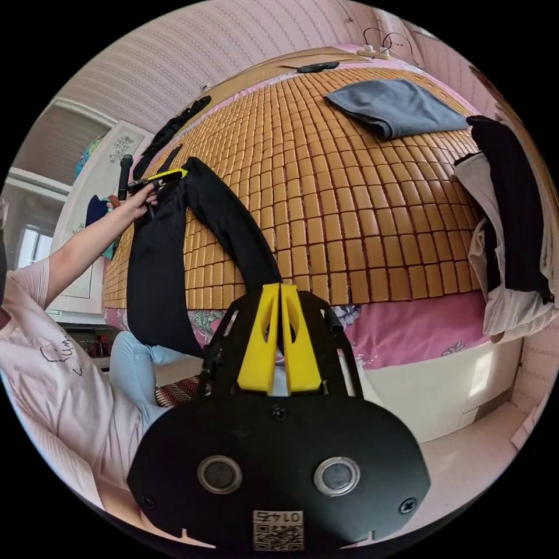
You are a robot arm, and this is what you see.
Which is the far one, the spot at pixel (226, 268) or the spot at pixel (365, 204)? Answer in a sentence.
Between the spot at pixel (226, 268) and the spot at pixel (365, 204), the object deeper in the scene is the spot at pixel (226, 268).
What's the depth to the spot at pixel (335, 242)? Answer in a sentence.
The distance from the camera to the spot at pixel (335, 242) comes out to 20.5 cm.
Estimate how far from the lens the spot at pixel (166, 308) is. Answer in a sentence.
The range from the camera to the spot at pixel (166, 308) is 33.8 cm.
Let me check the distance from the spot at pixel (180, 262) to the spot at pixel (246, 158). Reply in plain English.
Straight-line distance, the spot at pixel (180, 262) to the spot at pixel (246, 158): 27.5 cm.
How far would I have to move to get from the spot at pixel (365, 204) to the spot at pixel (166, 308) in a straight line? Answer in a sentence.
Measured point to point, the spot at pixel (365, 204) and the spot at pixel (166, 308) are 45.2 cm apart.
